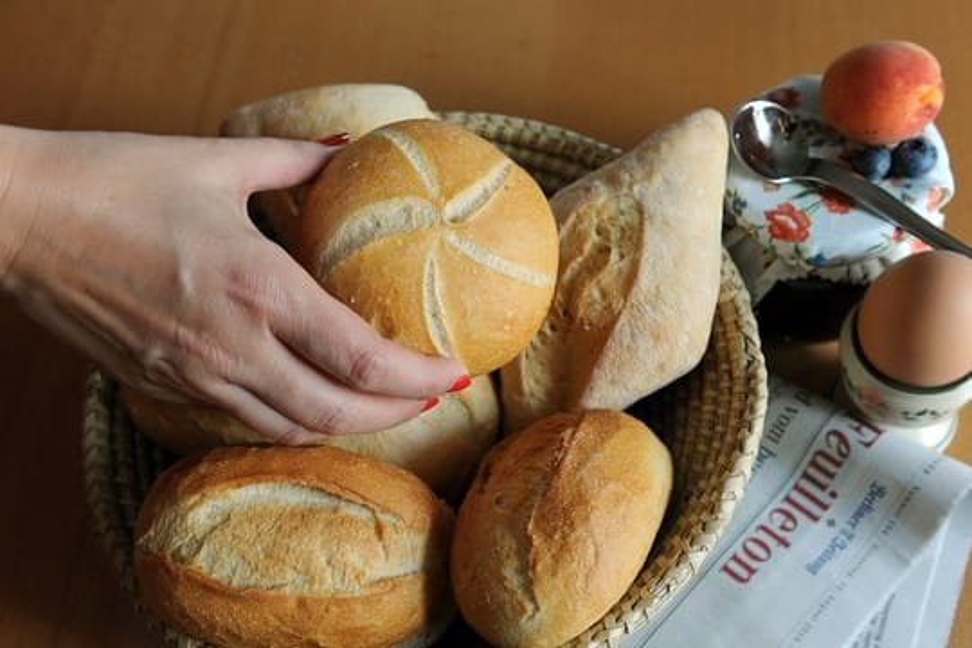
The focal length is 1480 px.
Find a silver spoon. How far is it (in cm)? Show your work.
Position in the image: (796, 162)
Edges: (733, 119), (971, 254)
Apparent size = √((971 − 733)² + (254 − 119)²) = 274 px
Real size ≈ 10.7 cm
Distance = focal length × real size / apparent size = 1480 × 10.7 / 274 = 57.8 cm
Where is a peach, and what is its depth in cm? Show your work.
Position in the image: (882, 92)
Edges: (821, 105), (940, 80)
Apparent size = √((940 − 821)² + (105 − 80)²) = 122 px
Real size ≈ 4.7 cm
Distance = focal length × real size / apparent size = 1480 × 4.7 / 122 = 57.0 cm
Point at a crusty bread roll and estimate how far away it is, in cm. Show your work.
Position in the image: (398, 445)
Edges: (132, 420), (492, 441)
Apparent size = √((492 − 132)² + (441 − 420)²) = 361 px
Real size ≈ 12.6 cm
Distance = focal length × real size / apparent size = 1480 × 12.6 / 361 = 51.7 cm
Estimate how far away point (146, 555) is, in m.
0.476
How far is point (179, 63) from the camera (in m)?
0.643
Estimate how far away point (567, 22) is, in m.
0.643
